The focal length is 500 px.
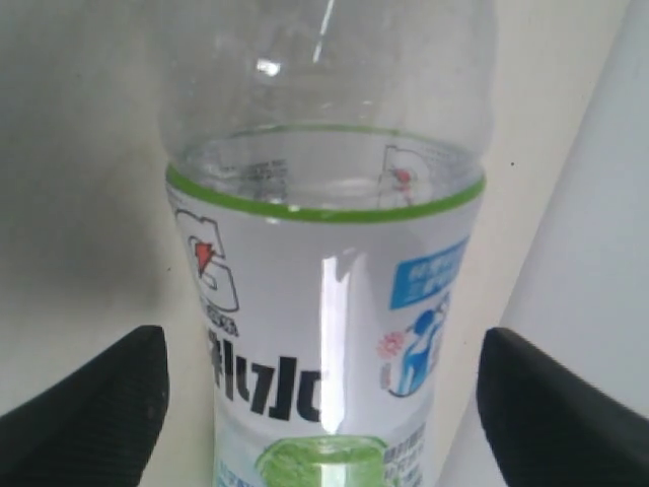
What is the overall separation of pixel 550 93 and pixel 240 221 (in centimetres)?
24.5

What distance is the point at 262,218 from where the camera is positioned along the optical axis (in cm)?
8.1

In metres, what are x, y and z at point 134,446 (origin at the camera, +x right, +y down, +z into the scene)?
(-0.038, 0.044, 0.100)

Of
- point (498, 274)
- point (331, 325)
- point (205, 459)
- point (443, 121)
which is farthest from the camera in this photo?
point (498, 274)

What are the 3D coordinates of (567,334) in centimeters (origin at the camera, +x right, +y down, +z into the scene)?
(14.8, 6.6, 30.5)

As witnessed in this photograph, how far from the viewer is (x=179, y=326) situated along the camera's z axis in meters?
0.145

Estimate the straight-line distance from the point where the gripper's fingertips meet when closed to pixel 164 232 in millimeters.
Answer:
55

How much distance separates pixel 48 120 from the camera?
105 millimetres

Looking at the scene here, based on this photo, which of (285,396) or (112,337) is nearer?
(285,396)

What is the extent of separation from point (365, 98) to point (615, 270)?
21.1cm

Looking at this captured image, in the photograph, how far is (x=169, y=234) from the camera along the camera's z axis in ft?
0.437

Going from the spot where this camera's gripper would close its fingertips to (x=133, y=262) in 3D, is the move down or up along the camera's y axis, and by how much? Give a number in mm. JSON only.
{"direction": "up", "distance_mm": 24}

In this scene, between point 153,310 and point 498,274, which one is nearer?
point 153,310

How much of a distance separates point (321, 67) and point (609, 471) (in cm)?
12.2

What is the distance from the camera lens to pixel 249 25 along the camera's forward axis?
130mm

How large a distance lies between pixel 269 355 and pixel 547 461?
0.174 ft

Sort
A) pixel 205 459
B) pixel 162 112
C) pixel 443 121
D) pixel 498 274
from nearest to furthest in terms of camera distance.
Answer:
pixel 162 112 < pixel 205 459 < pixel 443 121 < pixel 498 274

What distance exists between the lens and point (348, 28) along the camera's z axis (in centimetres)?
15.4

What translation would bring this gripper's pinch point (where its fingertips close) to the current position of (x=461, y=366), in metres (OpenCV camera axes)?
(0.082, 0.051, 0.181)

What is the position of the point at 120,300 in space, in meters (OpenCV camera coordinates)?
(-0.052, 0.020, 0.129)

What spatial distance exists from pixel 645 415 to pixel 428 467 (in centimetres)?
12.5

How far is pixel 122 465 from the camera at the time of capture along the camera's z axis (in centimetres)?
9.6

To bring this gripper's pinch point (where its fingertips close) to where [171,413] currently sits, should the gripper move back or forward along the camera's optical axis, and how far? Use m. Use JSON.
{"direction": "forward", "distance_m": 0.033}

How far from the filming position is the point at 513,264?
0.315m

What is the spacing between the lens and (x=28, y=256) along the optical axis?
0.111 meters

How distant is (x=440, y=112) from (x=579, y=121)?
6.41 inches

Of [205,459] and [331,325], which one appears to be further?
[205,459]
